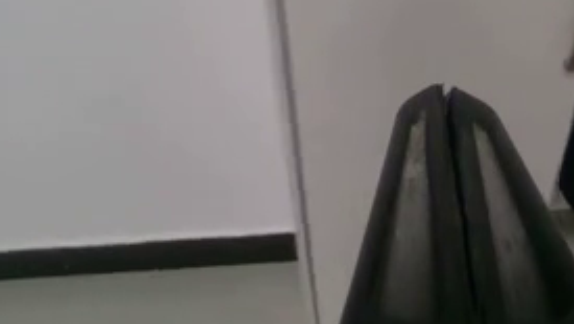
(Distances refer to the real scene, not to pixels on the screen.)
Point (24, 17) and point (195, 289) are 48.5 centimetres apart.
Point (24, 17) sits 79.4 centimetres from the camera.
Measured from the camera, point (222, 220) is 104.9 centimetres away.
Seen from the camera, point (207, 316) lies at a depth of 106.3 centimetres.
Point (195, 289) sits 109.4 centimetres from the camera.
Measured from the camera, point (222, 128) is 91.1 centimetres away.
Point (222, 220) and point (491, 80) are 61.5 centimetres apart.
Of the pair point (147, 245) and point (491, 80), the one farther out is point (147, 245).
